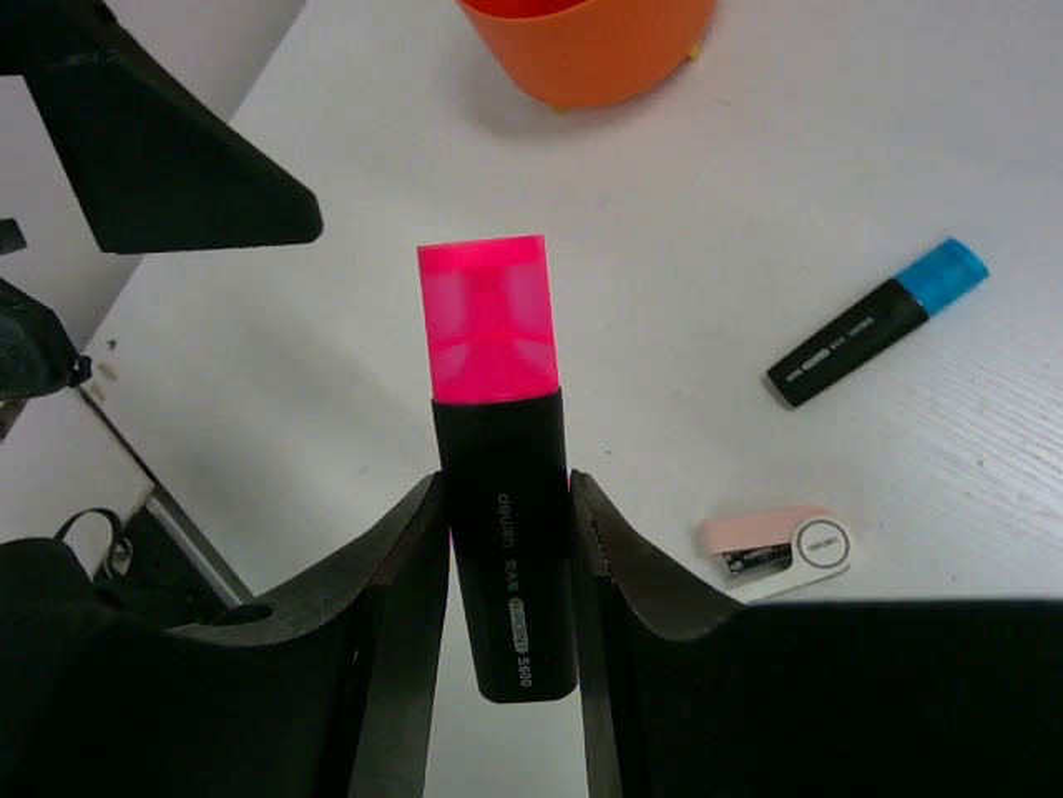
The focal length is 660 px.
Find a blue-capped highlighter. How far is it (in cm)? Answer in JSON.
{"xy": [942, 275], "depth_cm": 30.0}
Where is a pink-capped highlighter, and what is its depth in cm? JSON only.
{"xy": [489, 320], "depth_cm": 12.8}
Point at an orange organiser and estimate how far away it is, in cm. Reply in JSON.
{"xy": [577, 54], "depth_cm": 35.0}
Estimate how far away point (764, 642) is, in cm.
3.2
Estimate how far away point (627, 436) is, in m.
0.359
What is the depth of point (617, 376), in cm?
37.0
